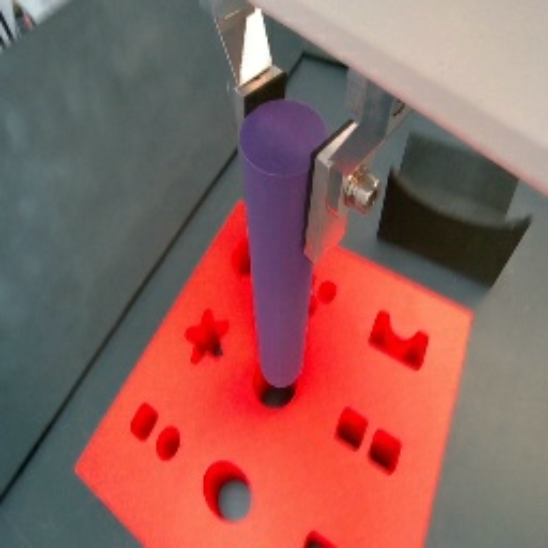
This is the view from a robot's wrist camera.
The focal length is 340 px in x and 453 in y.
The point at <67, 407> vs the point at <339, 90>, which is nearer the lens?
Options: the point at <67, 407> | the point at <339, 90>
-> the point at <67, 407>
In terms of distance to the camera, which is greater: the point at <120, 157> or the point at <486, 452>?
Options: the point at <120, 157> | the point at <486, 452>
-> the point at <120, 157>
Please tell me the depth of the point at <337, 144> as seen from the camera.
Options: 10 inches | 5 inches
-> 5 inches
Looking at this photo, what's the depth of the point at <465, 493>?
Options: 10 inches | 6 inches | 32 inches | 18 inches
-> 10 inches
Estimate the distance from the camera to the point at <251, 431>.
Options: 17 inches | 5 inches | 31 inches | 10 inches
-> 10 inches
